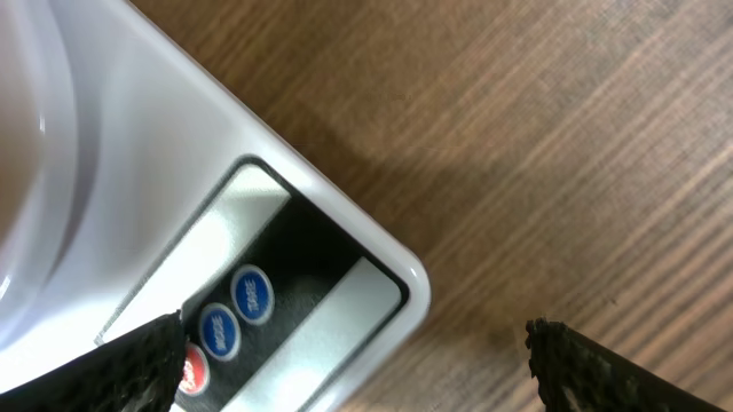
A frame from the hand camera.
* **distance from fingertips to the scale at (207, 229):** 0.049 m
